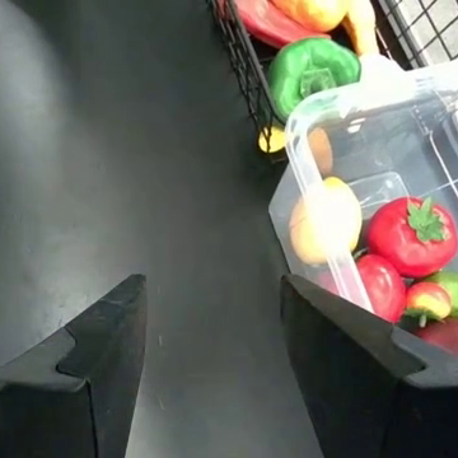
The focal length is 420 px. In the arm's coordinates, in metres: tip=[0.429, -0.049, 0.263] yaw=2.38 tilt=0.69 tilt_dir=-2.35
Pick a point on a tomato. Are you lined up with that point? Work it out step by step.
Tomato: at (412, 234)
Where the gripper would land if lowered vertically: (194, 346)
Error right in the picture ~ 0.174 m
Error up in the picture ~ 0.083 m
Picture right, in the arm's axes = (cos(yaw), sin(yaw)) = (cos(2.38), sin(2.38)) = (-0.724, 0.690)
Picture up, in the arm's axes = (-sin(yaw), cos(yaw)) = (-0.690, -0.724)
Move = error right * picture right + error up * picture up = 0.174 * (-0.724, 0.690) + 0.083 * (-0.690, -0.724) = (-0.183, 0.060) m
New position = tip + move = (0.429, -0.049) + (-0.183, 0.060) = (0.246, 0.011) m
Length of the move = sqrt((-0.183)**2 + 0.060**2) = 0.193 m
Lined up (within 0.02 m)? 0.193 >= 0.02, so no
